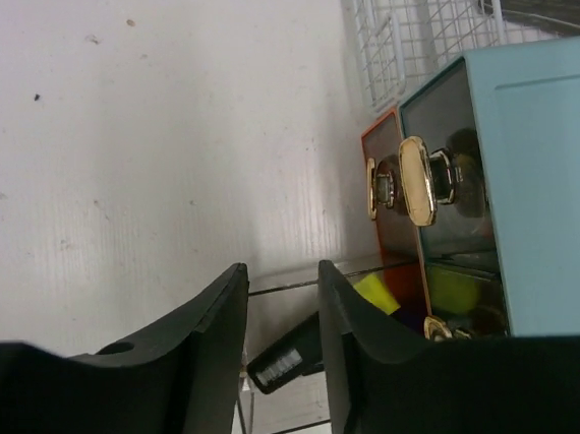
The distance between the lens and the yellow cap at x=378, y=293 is 230 millimeters.
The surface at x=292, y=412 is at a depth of 281 millimeters.
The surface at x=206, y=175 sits 278 millimeters from the camera.
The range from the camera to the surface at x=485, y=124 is 141 millimeters.
